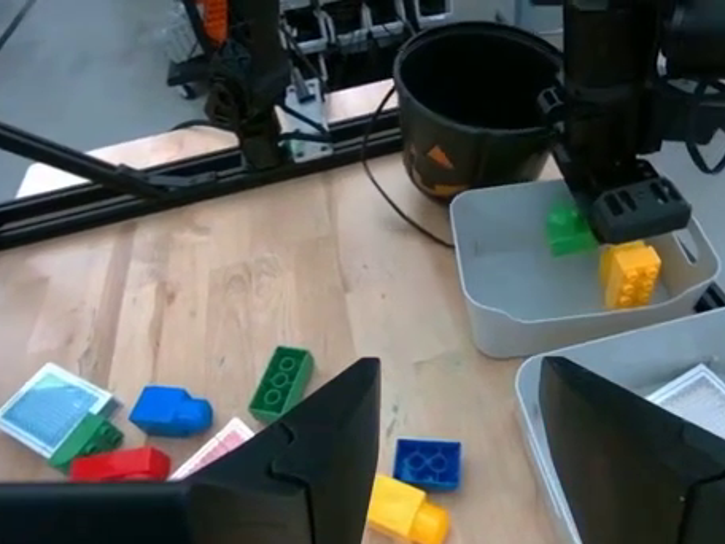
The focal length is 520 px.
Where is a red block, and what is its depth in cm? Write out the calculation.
Location: (140, 463)
Opposite edges: (70, 466), (168, 463)
Apparent span = √((168 − 70)² + (466 − 463)²) = 98 px
Actual span ≈ 7.2 cm
Depth = focal length × actual span ÷ apparent span = 520 × 7.2 ÷ 98 = 38.2 cm
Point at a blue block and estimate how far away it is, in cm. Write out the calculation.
Location: (426, 462)
Opposite edges: (395, 463), (460, 466)
Apparent span = √((460 − 395)² + (466 − 463)²) = 65 px
Actual span ≈ 4.8 cm
Depth = focal length × actual span ÷ apparent span = 520 × 4.8 ÷ 65 = 38.4 cm
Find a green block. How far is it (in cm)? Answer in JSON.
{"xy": [94, 438], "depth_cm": 41.1}
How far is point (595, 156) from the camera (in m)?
0.374
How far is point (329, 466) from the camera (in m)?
0.066
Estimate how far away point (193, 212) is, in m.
0.628
